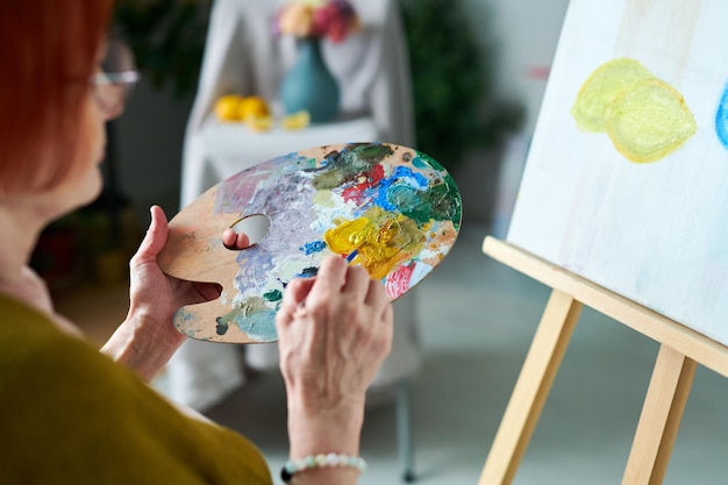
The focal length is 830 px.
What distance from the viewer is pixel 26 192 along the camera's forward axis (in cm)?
70

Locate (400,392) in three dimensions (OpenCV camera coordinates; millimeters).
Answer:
(98, 402, 2223)

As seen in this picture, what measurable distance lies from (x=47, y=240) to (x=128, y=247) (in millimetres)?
430

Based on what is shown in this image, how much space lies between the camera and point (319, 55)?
2.21m

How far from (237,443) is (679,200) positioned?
66cm

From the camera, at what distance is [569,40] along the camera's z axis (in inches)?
48.6

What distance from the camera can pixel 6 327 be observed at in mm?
615

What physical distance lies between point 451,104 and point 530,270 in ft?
8.48

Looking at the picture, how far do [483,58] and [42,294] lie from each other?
342 centimetres

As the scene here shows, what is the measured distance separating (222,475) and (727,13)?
818 mm

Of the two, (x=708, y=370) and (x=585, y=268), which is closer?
(x=585, y=268)

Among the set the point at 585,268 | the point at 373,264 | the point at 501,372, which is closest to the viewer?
the point at 373,264

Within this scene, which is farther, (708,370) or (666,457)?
(708,370)

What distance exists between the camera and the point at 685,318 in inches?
42.0

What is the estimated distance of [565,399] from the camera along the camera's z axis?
262 cm

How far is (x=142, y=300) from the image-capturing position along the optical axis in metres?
1.02

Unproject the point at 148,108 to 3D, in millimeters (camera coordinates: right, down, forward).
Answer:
(-1088, -674, 4184)

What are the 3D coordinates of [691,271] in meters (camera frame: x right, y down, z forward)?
(0.42, 0.04, 1.07)

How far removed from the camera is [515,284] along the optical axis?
3.51 m

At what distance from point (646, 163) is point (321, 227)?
45 cm

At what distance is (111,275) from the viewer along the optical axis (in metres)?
3.41

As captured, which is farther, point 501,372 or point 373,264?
point 501,372

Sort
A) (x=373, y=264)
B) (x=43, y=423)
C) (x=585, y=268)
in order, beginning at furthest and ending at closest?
(x=585, y=268)
(x=373, y=264)
(x=43, y=423)
